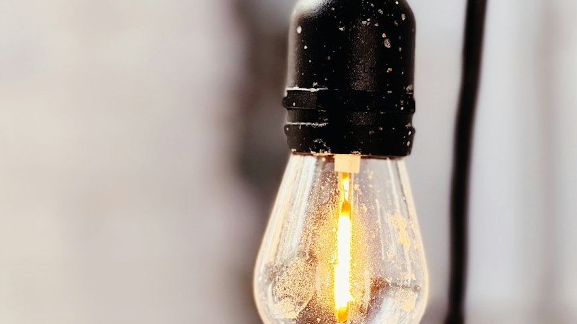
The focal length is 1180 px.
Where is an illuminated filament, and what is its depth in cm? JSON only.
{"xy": [342, 254], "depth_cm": 38.3}
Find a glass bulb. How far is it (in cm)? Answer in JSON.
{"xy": [342, 262], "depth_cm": 38.2}
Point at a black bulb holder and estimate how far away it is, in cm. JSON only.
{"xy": [350, 62], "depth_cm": 37.0}
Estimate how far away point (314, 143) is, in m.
0.374
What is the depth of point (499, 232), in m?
0.554
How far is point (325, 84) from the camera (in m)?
0.373
